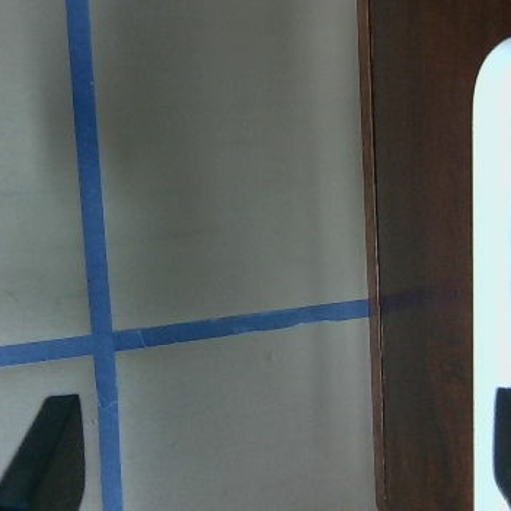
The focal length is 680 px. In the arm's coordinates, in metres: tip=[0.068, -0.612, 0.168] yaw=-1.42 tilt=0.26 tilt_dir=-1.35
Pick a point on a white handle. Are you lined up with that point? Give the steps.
White handle: at (510, 66)
Where the gripper would land: (168, 251)
Gap right in the image ≈ 0.067 m
Gap up in the image ≈ 0.080 m
Image right, in the arm's axes = (cos(yaw), sin(yaw)) = (cos(-1.42), sin(-1.42)) = (0.150, -0.989)
Image up, in the arm's axes = (-sin(yaw), cos(yaw)) = (0.989, 0.150)
Move = gap right × image right + gap up × image up = 0.067 × (0.150, -0.989) + 0.080 × (0.989, 0.150) = (0.089, -0.054) m
Goal = tip + move = (0.068, -0.612) + (0.089, -0.054) = (0.157, -0.666) m
Length of the move = √(0.089² + (-0.054)²) = 0.104 m
Lined up (within 0.02 m)? 0.104 ≥ 0.02, so no
